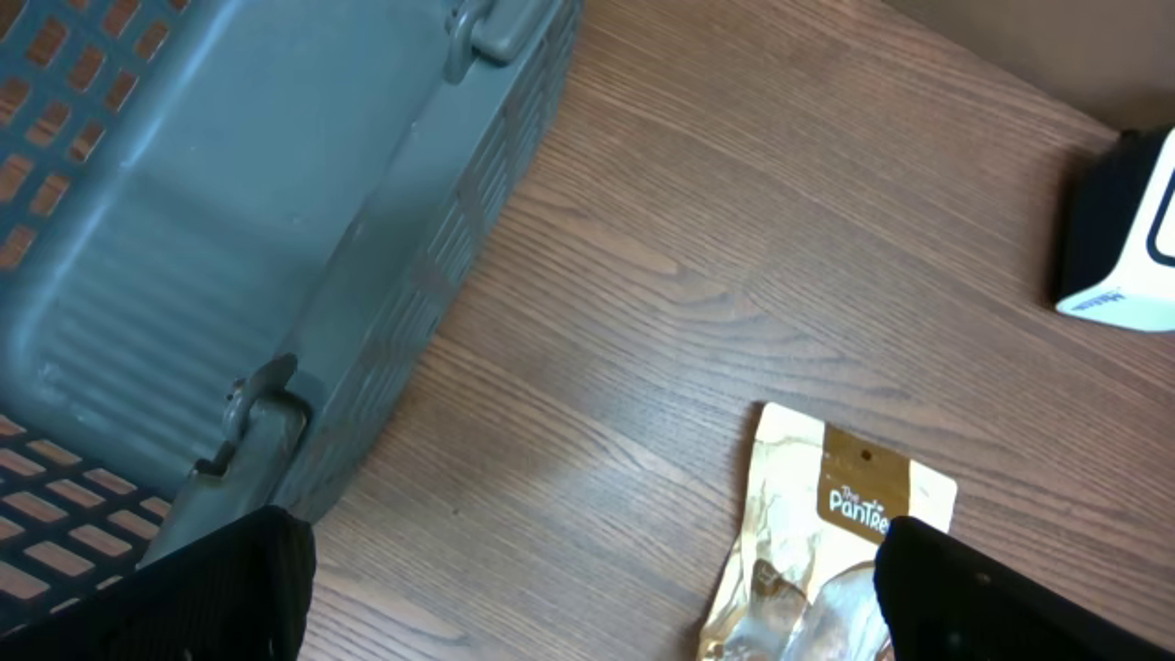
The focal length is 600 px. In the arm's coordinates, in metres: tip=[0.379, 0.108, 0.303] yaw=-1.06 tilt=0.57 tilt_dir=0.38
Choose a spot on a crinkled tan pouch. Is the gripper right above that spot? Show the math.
Crinkled tan pouch: pixel (834, 485)
Where the gripper would land: (550, 430)
Gap right in the picture ≈ 0.180 m
Gap up in the picture ≈ -0.032 m
Picture right, in the arm's axes = (cos(yaw), sin(yaw)) = (cos(-1.06), sin(-1.06)) = (0.489, -0.872)
Picture up, in the arm's axes = (-sin(yaw), cos(yaw)) = (0.872, 0.489)
Move = gap right × picture right + gap up × picture up = 0.180 × (0.489, -0.872) + (-0.032) × (0.872, 0.489) = (0.060, -0.173) m
New position = tip + move = (0.379, 0.108) + (0.060, -0.173) = (0.439, -0.065) m
Length of the move = √(0.060² + (-0.173)²) = 0.183 m
Lined up (within 0.02 m)? 0.183 ≥ 0.02, so no
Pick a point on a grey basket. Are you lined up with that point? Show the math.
Grey basket: pixel (267, 149)
Where the gripper would land: (550, 430)
Gap right in the picture ≈ -0.192 m
Gap up in the picture ≈ 0.185 m
Picture right, in the arm's axes = (cos(yaw), sin(yaw)) = (cos(-1.06), sin(-1.06)) = (0.489, -0.872)
Picture up, in the arm's axes = (-sin(yaw), cos(yaw)) = (0.872, 0.489)
Move = gap right × picture right + gap up × picture up = -0.192 × (0.489, -0.872) + 0.185 × (0.872, 0.489) = (0.067, 0.258) m
New position = tip + move = (0.379, 0.108) + (0.067, 0.258) = (0.446, 0.366) m
Length of the move = √(0.067² + 0.258²) = 0.267 m
Lined up (within 0.02 m)? 0.267 ≥ 0.02, so no
